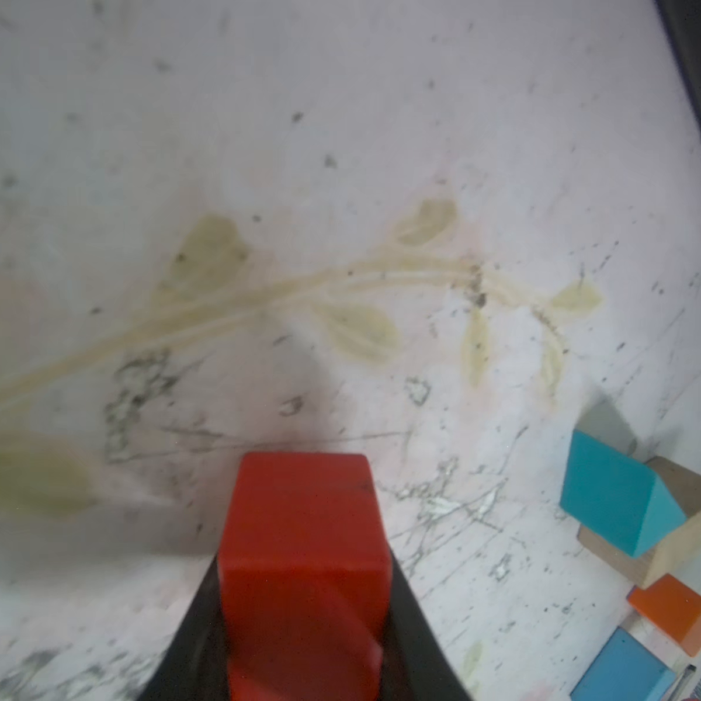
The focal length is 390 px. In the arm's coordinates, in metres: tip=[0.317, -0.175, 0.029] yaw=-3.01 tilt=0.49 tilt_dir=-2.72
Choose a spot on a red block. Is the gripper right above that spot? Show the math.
Red block: pixel (304, 558)
Going straight down, the gripper lands at: (303, 565)
Error right in the image ≈ -0.010 m
Error up in the image ≈ 0.025 m
Image right, in the arm's axes = (cos(yaw), sin(yaw)) = (cos(-3.01), sin(-3.01)) = (-0.991, -0.131)
Image up, in the arm's axes = (-sin(yaw), cos(yaw)) = (0.131, -0.991)
Move = error right × image right + error up × image up = -0.010 × (-0.991, -0.131) + 0.025 × (0.131, -0.991) = (0.013, -0.023) m
New position = tip + move = (0.317, -0.175) + (0.013, -0.023) = (0.330, -0.198) m
Length of the move = √(0.013² + (-0.023)²) = 0.026 m
Lined up (within 0.02 m)? 0.026 ≥ 0.02, so no
